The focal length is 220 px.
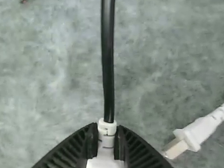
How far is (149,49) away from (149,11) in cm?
2.4

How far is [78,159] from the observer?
9.8 centimetres

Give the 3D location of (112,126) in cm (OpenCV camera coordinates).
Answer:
(0.0, 2.4, 12.3)

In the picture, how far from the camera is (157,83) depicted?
148 millimetres

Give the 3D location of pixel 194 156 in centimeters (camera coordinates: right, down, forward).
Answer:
(5.7, 5.0, 15.3)

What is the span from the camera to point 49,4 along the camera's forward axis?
14.6cm

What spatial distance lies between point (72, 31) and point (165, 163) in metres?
0.098

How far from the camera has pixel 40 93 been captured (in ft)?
0.493

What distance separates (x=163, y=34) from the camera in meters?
0.146

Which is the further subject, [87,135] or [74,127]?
[74,127]

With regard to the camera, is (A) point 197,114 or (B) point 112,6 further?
(A) point 197,114

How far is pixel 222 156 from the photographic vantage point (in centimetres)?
15.3

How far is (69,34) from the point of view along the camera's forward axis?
0.482ft

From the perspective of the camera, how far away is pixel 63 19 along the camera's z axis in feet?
0.481

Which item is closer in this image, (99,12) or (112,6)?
(112,6)

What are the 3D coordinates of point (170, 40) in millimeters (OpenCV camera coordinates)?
(38, -28, 146)

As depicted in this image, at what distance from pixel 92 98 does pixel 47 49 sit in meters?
0.044

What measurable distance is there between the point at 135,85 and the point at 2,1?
102mm

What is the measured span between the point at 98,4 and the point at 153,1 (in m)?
0.035

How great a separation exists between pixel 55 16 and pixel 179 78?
0.296 ft

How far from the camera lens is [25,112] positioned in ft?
0.499
